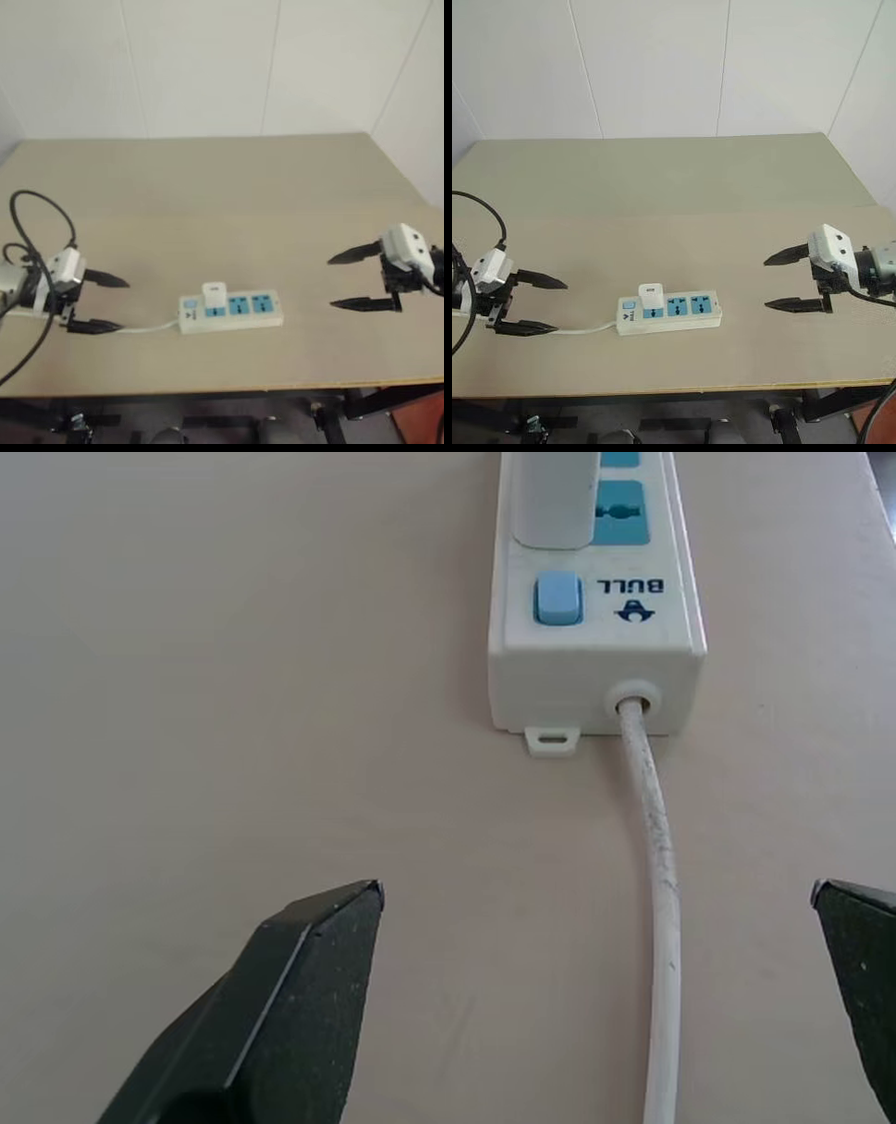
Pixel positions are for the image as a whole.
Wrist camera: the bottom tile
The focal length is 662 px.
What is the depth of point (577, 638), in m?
0.168
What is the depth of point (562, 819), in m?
0.183
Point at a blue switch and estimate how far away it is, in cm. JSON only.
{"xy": [558, 600], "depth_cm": 17.1}
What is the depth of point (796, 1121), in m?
0.146
